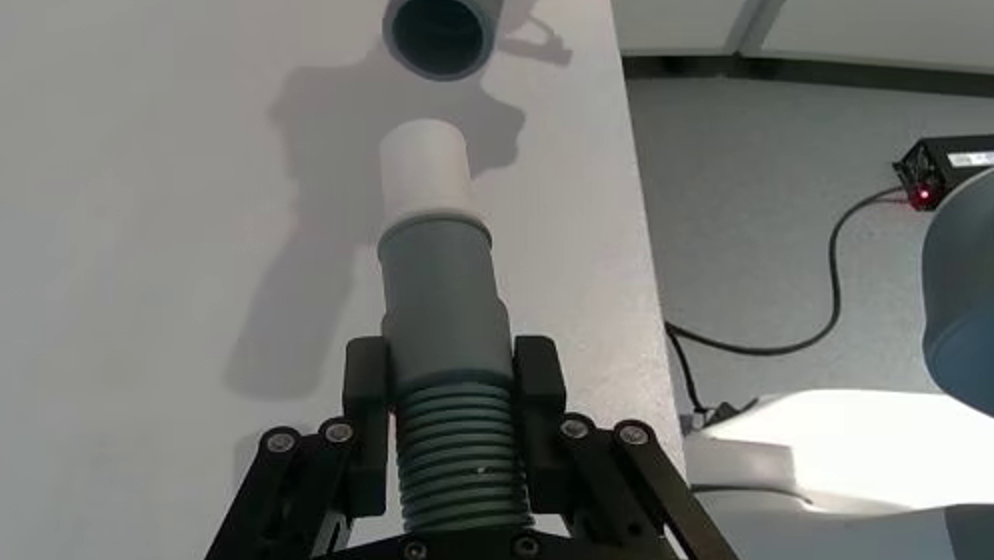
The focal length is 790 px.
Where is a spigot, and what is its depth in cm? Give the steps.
Position in the image: (427, 169)
Opposite edges: (382, 333), (509, 319)
Size in pixels = √((509 - 382)² + (333 - 319)²) = 128 px
Physical size ≈ 2.7 cm
Depth = focal length · physical size / size in pixels = 790 · 2.7 / 128 = 16.7 cm
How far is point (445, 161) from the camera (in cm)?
18.3
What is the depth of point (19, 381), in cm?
24.0
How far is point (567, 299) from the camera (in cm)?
30.7
